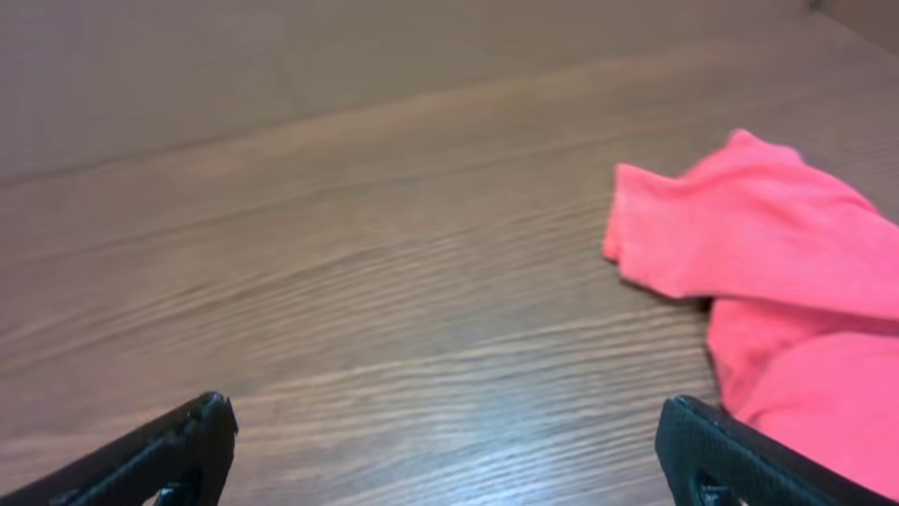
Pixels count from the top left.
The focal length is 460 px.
Q: Along the approach direction, how far is the clothes seen at <787, 281> past the fingertips? In cm, please.
A: Approximately 18.3 centimeters.
Q: How much left-right adjustment before the fingers are lined up with the clothes seen at <787, 281>? In cm, please.
A: 21.6 centimeters right, approximately.
